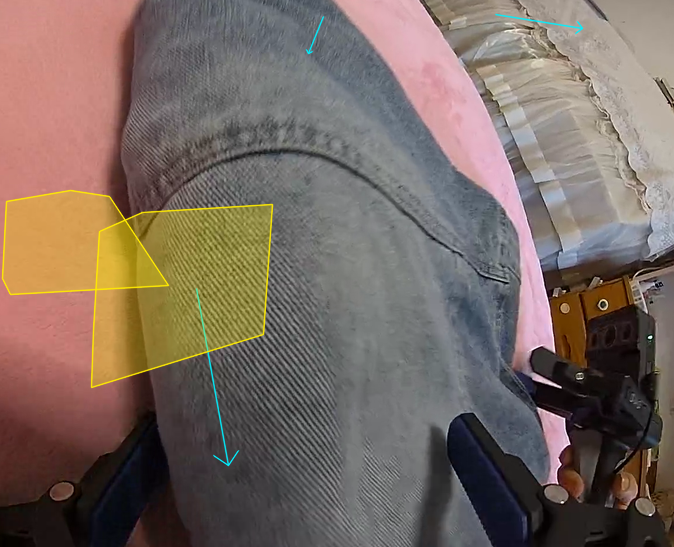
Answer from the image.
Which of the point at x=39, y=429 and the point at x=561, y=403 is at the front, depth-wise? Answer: the point at x=39, y=429
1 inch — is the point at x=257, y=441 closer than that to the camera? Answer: no
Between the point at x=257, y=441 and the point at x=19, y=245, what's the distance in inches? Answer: 3.3 inches
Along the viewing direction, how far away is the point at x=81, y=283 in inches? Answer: 3.2 inches
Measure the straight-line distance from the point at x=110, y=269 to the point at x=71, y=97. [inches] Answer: 2.7 inches
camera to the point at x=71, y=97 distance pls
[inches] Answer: 3.6 inches
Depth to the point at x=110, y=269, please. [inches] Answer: 3.5 inches
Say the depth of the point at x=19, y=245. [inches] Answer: 2.7 inches
